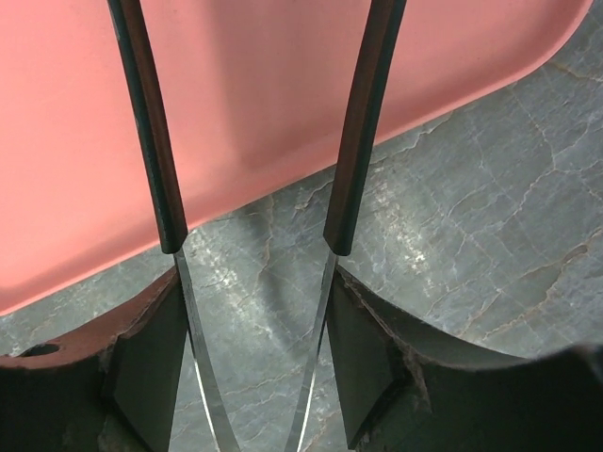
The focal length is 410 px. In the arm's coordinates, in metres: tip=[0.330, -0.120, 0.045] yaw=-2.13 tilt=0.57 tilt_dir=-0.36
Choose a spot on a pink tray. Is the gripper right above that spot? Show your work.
Pink tray: pixel (9, 207)
Going straight down, the gripper lands at: (268, 238)
Error right in the picture ≈ -0.123 m
Error up in the picture ≈ 0.012 m
Picture right, in the arm's axes = (cos(yaw), sin(yaw)) = (cos(-2.13), sin(-2.13)) = (-0.531, -0.848)
Picture up, in the arm's axes = (-sin(yaw), cos(yaw)) = (0.848, -0.531)
Move = error right · picture right + error up · picture up = -0.123 · (-0.531, -0.848) + 0.012 · (0.848, -0.531) = (0.075, 0.098) m
Goal = tip + move = (0.330, -0.120) + (0.075, 0.098) = (0.405, -0.022) m
Distance to move = √(0.075² + 0.098²) = 0.123 m
Lined up (within 0.02 m)? 0.123 ≥ 0.02, so no
